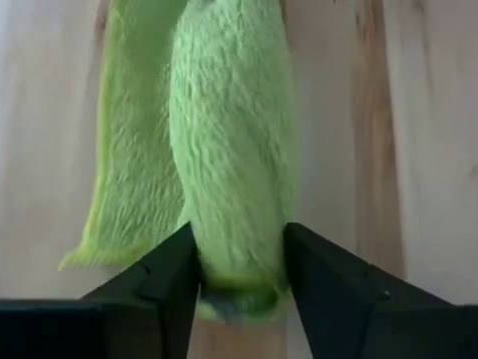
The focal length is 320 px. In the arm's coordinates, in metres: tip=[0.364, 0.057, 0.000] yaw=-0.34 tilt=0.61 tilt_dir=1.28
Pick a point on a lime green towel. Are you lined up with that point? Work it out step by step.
Lime green towel: at (195, 154)
Going straight down, the gripper lands at: (249, 238)
Gap right in the image ≈ -0.017 m
Gap up in the image ≈ 0.024 m
Image right, in the arm's axes = (cos(yaw), sin(yaw)) = (cos(-0.34), sin(-0.34)) = (0.943, -0.333)
Image up, in the arm's axes = (-sin(yaw), cos(yaw)) = (0.333, 0.943)
Move = gap right × image right + gap up × image up = -0.017 × (0.943, -0.333) + 0.024 × (0.333, 0.943) = (-0.008, 0.028) m
New position = tip + move = (0.364, 0.057) + (-0.008, 0.028) = (0.356, 0.085) m
Length of the move = √((-0.008)² + 0.028²) = 0.029 m
Lined up (within 0.02 m)? 0.029 ≥ 0.02, so no
